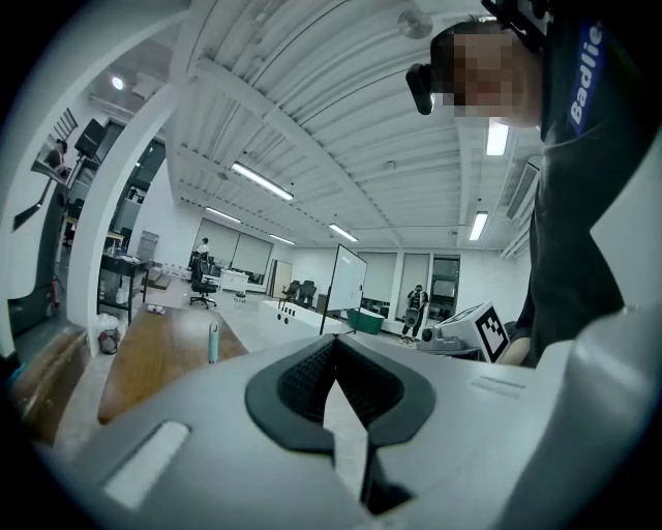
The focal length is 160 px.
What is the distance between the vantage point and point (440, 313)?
377.9 centimetres

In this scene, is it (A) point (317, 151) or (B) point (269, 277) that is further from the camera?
(B) point (269, 277)

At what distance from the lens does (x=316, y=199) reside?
3.295m

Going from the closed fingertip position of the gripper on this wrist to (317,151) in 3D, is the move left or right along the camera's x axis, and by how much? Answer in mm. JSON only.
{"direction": "left", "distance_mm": 224}

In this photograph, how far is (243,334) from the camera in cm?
232.2

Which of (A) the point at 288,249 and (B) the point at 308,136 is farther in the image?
(A) the point at 288,249

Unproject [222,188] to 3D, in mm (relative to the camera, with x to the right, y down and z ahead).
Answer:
(-2813, -1781, 3278)

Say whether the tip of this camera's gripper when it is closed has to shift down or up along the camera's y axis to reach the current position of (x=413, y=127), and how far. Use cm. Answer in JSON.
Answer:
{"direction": "up", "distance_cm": 147.4}

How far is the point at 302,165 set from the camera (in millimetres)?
2277

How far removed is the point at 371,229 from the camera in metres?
4.107

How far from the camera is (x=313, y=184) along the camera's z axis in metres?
2.780

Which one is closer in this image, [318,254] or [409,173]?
[409,173]

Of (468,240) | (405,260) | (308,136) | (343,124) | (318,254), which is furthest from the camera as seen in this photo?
(318,254)

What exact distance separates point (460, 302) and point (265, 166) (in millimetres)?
5497

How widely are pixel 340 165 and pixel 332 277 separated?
1.677 m

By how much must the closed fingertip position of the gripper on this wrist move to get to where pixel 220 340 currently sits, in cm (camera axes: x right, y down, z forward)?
(-60.7, 38.0, 55.7)

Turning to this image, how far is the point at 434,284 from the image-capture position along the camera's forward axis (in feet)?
13.126

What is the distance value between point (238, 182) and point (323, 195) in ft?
5.947

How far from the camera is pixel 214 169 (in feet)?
7.721

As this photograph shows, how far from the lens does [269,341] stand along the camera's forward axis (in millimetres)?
2411

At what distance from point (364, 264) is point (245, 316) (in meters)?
2.919

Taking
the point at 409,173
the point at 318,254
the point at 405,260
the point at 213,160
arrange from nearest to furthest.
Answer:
the point at 409,173 → the point at 213,160 → the point at 405,260 → the point at 318,254

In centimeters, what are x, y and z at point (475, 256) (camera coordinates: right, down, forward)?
(389.7, -7.1, 341.0)

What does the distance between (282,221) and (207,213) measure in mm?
2745

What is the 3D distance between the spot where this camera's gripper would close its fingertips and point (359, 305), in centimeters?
288.1

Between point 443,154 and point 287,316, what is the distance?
316.1cm

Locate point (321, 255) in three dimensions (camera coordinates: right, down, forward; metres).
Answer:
(-0.416, -0.125, 5.215)
